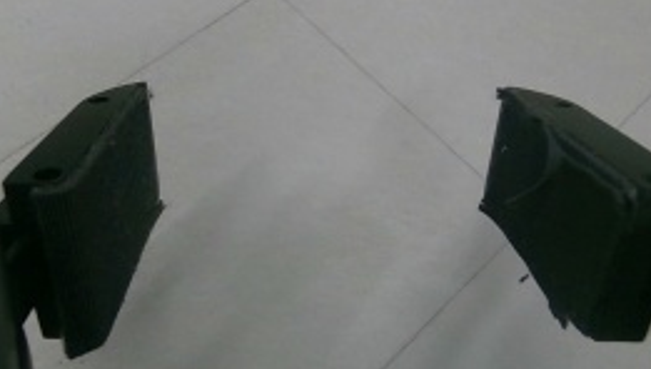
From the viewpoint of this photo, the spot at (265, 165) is 128 millimeters away.
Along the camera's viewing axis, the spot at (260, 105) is 135 millimeters out.
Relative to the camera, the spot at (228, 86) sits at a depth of 136 millimeters.
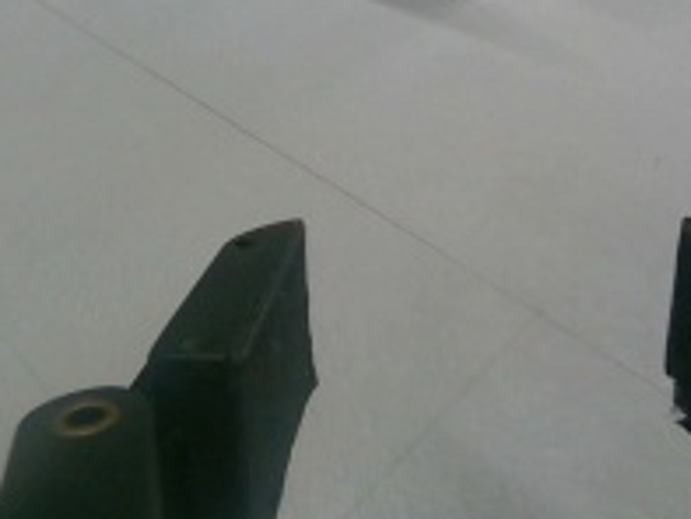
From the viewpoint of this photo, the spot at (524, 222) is 200 millimeters away.
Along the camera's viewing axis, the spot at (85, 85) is 286 millimeters out.
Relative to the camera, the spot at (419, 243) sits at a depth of 203 millimeters.
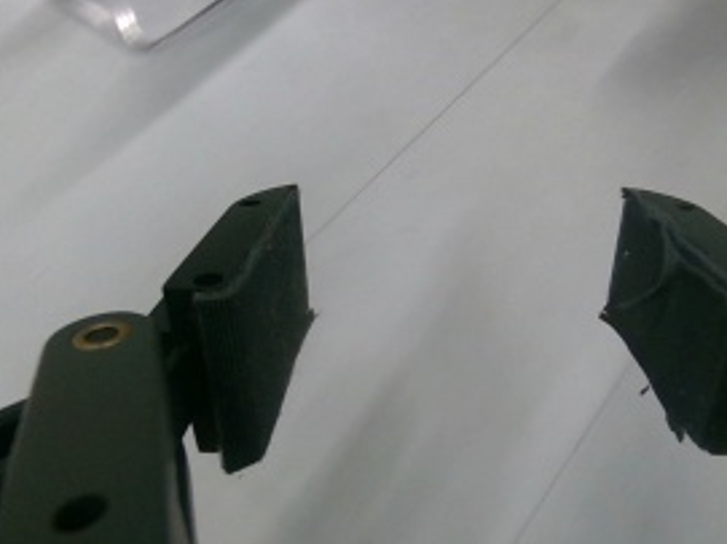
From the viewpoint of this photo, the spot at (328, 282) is 166 millimeters away.
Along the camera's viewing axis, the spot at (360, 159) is 185 millimeters out.
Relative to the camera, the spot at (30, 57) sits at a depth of 218 millimeters.
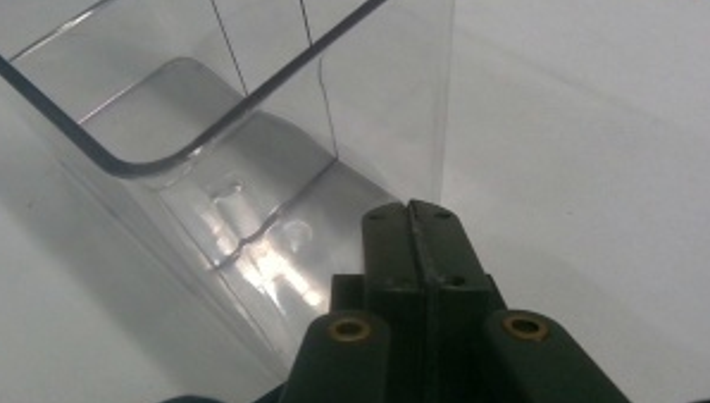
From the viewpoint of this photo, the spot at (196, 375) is 129 millimeters away.
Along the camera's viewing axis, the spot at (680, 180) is 147 millimeters out.
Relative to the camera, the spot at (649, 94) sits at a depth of 166 millimeters.
